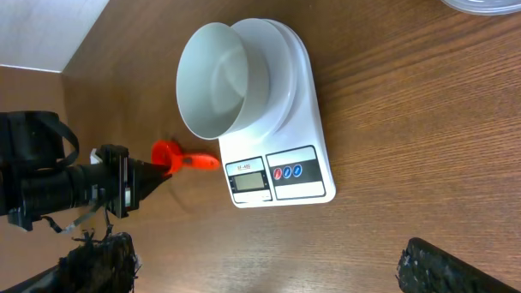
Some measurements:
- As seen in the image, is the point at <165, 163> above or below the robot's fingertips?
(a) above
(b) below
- a
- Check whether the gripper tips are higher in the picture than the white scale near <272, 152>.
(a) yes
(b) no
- b
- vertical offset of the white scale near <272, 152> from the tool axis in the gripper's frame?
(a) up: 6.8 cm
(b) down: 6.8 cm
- b
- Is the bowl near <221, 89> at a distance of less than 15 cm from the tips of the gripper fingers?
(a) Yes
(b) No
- b
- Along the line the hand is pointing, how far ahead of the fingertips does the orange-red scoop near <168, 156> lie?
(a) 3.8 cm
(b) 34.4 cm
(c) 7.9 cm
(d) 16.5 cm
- b
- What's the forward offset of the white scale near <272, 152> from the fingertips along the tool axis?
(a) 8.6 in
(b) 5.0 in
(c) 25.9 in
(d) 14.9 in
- a
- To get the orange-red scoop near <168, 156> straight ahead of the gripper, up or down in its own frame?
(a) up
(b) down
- b
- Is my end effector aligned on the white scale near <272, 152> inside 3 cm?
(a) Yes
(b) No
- b
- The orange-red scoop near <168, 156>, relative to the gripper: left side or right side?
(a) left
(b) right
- a
